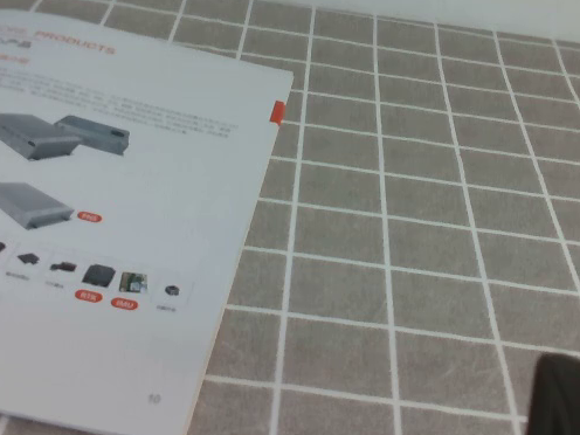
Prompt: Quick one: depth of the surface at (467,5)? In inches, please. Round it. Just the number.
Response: 21

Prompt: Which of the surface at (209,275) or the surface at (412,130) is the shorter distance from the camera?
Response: surface at (209,275)

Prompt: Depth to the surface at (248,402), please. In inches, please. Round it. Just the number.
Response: 11

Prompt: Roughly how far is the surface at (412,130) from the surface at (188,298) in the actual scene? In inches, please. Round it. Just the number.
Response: 8

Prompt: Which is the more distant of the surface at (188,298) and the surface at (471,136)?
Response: surface at (471,136)

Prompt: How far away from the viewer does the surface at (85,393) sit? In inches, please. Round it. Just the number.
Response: 10

